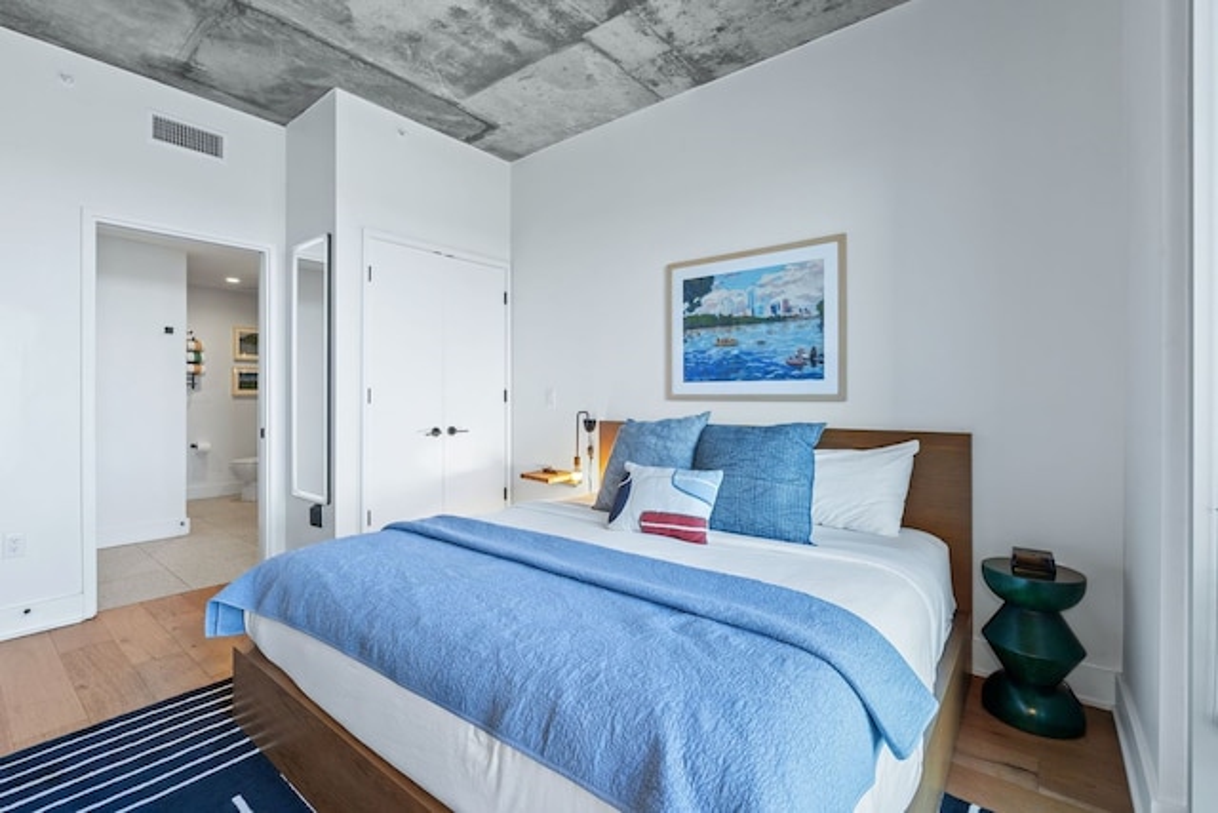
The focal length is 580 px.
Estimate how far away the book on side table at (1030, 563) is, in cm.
203.9
